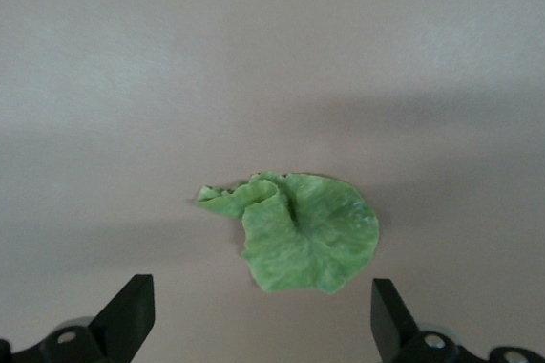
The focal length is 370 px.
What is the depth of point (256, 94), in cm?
29.4
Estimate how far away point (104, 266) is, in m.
0.311
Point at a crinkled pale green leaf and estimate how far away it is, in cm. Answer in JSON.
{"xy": [312, 228], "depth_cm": 31.4}
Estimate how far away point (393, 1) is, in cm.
28.8
